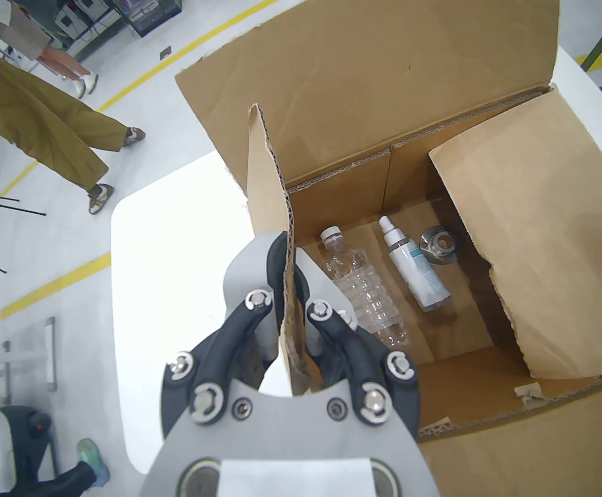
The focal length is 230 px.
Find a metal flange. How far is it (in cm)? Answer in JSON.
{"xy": [439, 244], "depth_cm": 31.8}
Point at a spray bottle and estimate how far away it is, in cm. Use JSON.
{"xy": [416, 272], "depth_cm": 28.6}
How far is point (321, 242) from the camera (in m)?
0.351
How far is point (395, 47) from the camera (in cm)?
16.3
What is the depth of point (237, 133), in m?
0.200
